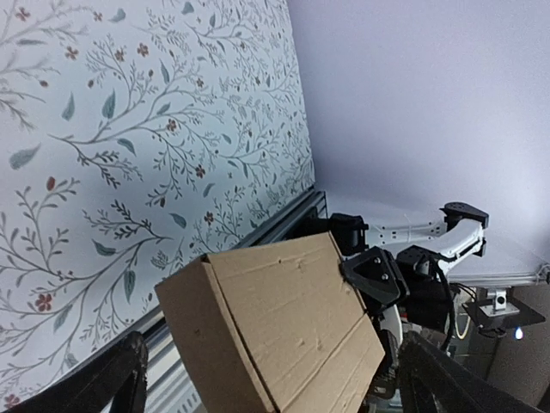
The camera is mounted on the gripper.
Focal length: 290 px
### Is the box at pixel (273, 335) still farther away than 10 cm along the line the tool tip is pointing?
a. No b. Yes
a.

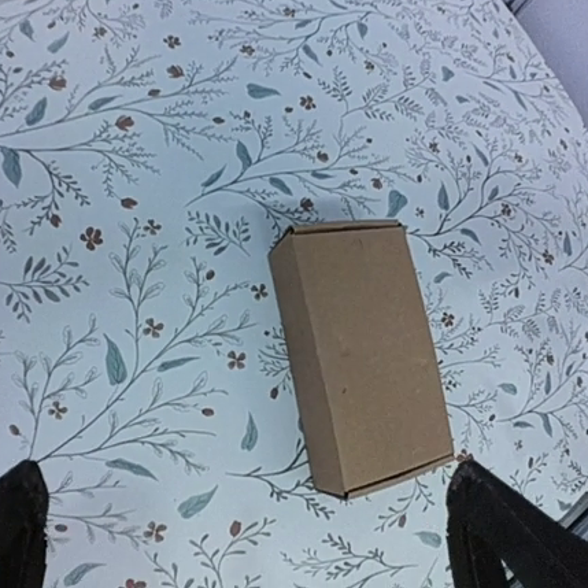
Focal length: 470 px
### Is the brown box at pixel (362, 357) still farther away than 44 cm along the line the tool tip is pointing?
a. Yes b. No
b.

